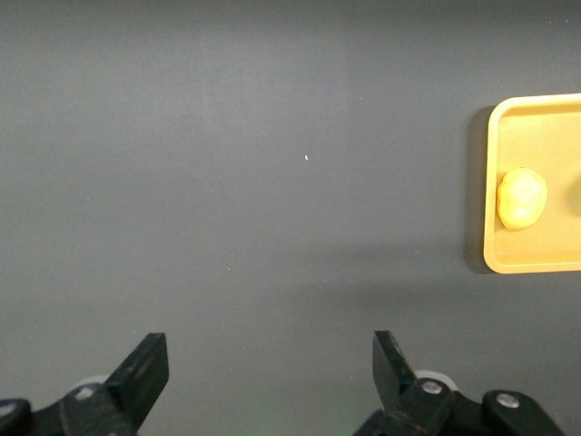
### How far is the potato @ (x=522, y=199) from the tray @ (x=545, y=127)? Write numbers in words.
thirteen centimetres

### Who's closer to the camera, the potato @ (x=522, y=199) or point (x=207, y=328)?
the potato @ (x=522, y=199)

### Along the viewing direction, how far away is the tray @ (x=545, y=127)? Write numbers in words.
fifty-three centimetres

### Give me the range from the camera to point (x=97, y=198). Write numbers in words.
fifty-seven centimetres

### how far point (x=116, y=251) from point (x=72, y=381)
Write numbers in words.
twenty-six centimetres

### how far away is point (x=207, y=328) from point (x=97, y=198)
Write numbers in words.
twenty-eight centimetres

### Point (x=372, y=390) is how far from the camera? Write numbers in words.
sixty-one centimetres

